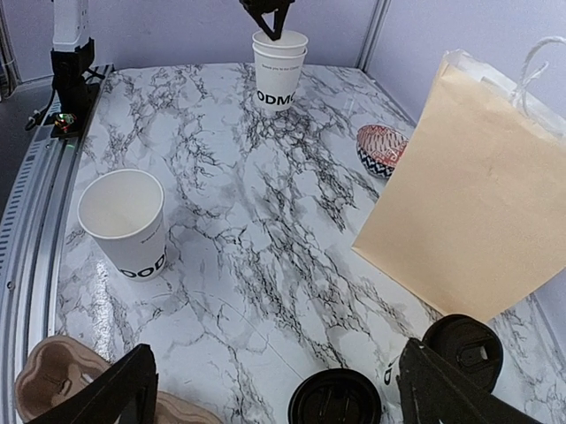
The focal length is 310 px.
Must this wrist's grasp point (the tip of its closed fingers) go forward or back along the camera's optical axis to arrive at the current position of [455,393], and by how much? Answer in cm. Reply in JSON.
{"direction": "back", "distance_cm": 3.5}

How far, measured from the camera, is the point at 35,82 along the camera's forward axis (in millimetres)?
581

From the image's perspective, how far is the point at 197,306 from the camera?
0.321 metres

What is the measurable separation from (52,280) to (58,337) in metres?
0.108

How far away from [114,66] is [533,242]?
35.94 inches

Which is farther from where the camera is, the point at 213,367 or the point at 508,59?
the point at 508,59

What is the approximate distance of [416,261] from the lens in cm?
33.4

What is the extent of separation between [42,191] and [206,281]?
1.010 ft

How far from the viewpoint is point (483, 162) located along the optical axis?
0.720 feet

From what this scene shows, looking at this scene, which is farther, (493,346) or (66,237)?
(66,237)

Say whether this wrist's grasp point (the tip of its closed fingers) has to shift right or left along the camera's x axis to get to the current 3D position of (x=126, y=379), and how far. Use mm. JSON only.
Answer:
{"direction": "left", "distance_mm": 44}

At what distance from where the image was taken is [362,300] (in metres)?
0.355

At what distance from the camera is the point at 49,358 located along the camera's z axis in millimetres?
218

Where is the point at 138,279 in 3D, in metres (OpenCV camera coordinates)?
(-0.156, 0.079, 0.317)

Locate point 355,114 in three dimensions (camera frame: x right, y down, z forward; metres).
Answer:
(0.178, -0.212, 0.639)

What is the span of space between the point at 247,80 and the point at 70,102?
0.394 meters

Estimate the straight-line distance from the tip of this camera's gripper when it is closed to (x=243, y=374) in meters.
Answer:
0.223

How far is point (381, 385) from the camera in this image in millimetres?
284

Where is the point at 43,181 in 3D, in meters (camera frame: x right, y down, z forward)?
(-0.375, -0.046, 0.394)

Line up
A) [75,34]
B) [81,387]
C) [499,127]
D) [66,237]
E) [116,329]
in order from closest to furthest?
1. [499,127]
2. [81,387]
3. [116,329]
4. [66,237]
5. [75,34]

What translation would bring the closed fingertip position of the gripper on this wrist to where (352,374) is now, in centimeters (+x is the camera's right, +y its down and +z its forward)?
(7.5, 11.1, 17.1)

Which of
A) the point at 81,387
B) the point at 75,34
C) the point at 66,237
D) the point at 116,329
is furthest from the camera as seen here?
the point at 75,34

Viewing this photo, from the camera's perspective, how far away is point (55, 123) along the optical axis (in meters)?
0.468

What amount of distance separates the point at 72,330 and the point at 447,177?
0.420 metres

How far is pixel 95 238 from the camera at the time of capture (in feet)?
0.772

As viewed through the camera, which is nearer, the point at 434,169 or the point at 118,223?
the point at 434,169

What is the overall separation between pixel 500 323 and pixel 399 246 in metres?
0.233
